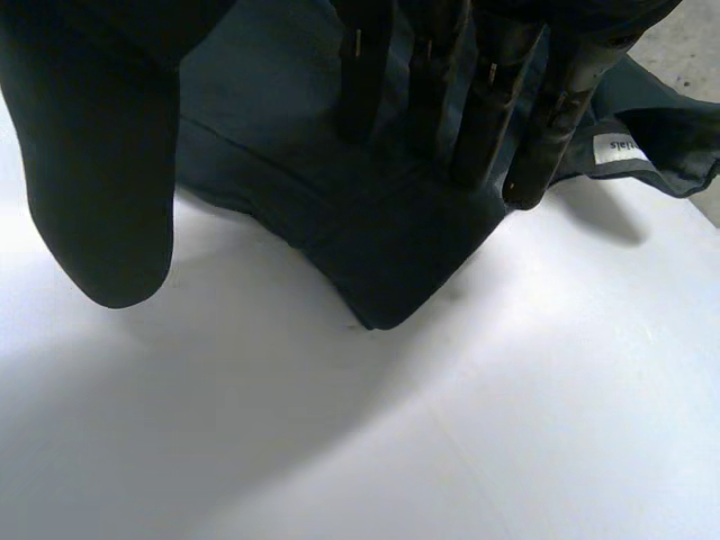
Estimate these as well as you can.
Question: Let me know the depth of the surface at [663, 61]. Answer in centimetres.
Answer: Approximately 51.2 cm

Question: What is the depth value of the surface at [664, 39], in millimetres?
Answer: Approximately 507 mm

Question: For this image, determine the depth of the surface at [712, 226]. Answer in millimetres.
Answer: Approximately 495 mm

